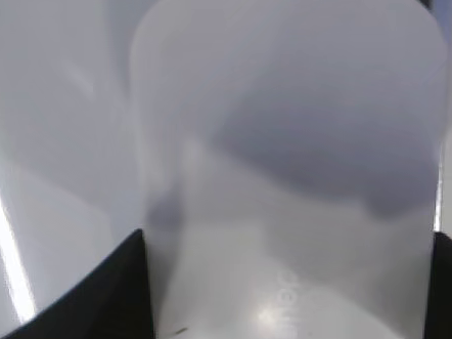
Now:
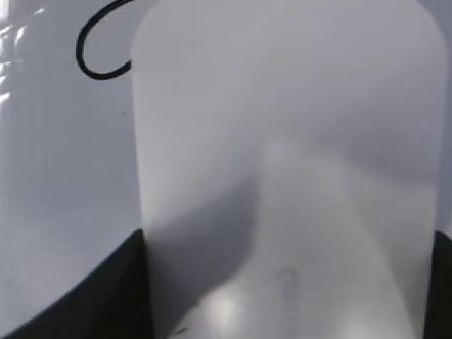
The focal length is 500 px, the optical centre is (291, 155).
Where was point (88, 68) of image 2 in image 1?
out of view
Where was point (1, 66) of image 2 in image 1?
out of view
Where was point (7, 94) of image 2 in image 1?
out of view
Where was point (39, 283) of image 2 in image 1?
out of view
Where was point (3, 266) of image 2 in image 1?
out of view
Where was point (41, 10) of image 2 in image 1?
out of view
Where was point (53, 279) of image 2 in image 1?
out of view
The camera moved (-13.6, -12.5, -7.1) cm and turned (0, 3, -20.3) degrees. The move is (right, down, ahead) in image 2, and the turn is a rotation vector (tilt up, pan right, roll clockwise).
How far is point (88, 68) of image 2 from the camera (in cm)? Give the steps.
Same point in image 1: out of view, so can't triangulate
Depth by eye ≈ 16.6 cm
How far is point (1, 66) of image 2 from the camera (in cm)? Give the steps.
Same point in image 1: out of view, so can't triangulate
Depth by eye ≈ 16.8 cm
